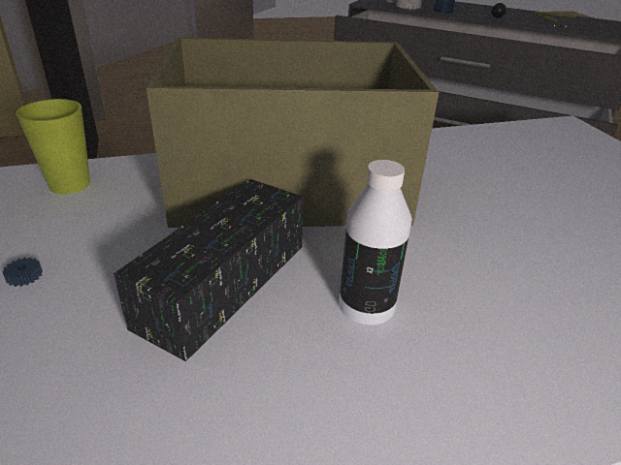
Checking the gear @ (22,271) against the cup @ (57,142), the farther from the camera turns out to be the cup.
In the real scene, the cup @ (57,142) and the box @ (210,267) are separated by 31 cm, point to point.
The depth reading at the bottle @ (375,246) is 42 cm.
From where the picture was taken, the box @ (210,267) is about 43 cm away.
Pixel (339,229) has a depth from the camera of 60 cm.
